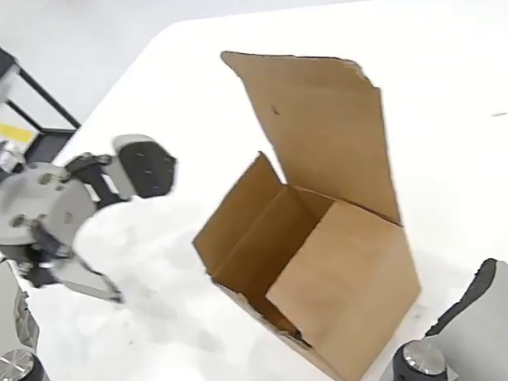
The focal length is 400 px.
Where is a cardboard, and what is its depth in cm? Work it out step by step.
Location: (312, 252)
Edges: (220, 204), (404, 232)
Size in the image = sqrt((404 - 220)^2 + (232 - 204)^2) = 186 px
True size ≈ 10.2 cm
Distance = focal length * true size / size in the image = 400 * 10.2 / 186 = 21.9 cm
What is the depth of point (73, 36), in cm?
304.0
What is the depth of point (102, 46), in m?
2.612
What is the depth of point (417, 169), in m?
0.299
